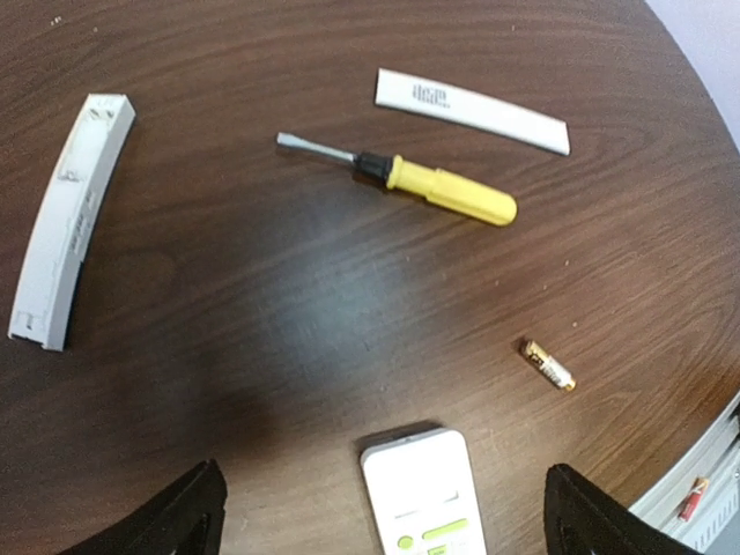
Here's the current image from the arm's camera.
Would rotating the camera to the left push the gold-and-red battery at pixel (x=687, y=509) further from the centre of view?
Yes
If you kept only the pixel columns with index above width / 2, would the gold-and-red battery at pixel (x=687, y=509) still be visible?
Yes
